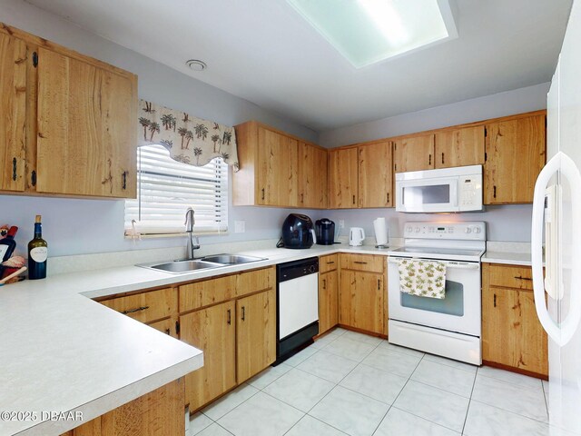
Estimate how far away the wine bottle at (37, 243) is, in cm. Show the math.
Edges: (37, 215), (37, 279)
Physical span ≈ 34.0 cm
Span in the image = 279 - 215 = 64 px
Focal length ≈ 290 px
Distance = focal length · physical span / span in the image = 290 · 34.0 / 64 = 154.1 cm
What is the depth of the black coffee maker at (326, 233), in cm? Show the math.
Edges: (324, 218), (324, 245)
Physical span ≈ 33.7 cm
Span in the image = 245 - 218 = 27 px
Distance = focal length · physical span / span in the image = 290 · 33.7 / 27 = 362.0 cm
